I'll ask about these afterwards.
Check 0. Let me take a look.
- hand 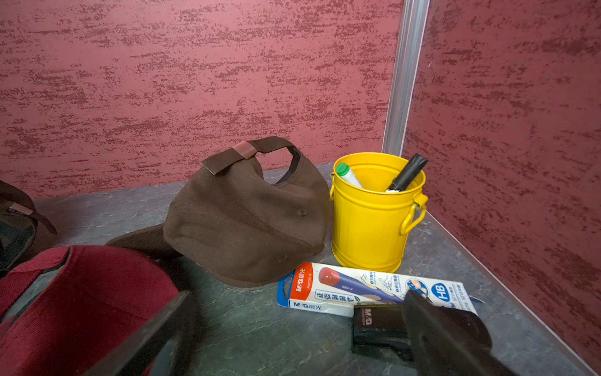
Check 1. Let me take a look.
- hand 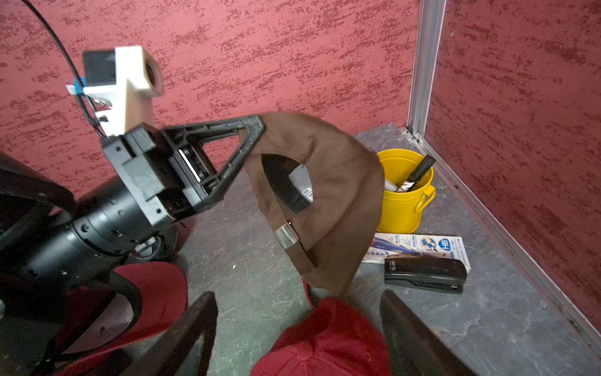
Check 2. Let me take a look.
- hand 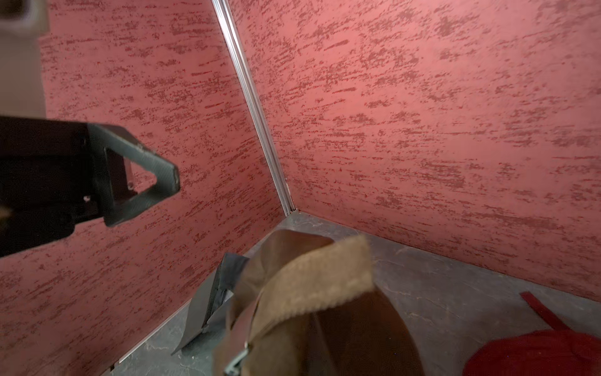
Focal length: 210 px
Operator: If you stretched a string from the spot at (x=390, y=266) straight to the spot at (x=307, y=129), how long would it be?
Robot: 16.0 inches
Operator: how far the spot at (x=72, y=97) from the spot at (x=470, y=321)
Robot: 35.0 inches
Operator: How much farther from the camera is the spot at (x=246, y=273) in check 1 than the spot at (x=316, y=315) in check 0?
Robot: 7.4 inches
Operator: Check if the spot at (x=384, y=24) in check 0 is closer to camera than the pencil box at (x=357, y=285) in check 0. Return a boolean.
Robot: false
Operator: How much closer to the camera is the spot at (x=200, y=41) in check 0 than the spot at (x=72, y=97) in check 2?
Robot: 3.2 inches
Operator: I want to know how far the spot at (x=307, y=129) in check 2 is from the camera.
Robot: 24.7 inches
